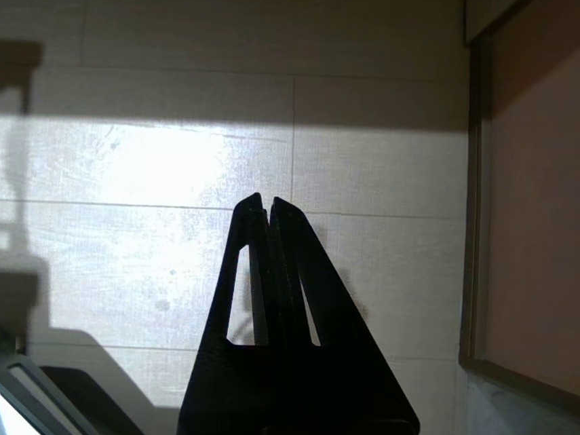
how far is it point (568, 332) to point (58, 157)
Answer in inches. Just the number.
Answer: 25.3
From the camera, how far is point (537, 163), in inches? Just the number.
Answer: 21.0
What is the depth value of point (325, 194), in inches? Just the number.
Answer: 24.7
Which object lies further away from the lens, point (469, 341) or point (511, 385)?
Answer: point (469, 341)
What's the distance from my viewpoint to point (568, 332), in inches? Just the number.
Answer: 18.7
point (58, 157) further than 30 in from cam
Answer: no
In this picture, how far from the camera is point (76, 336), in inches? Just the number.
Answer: 22.3
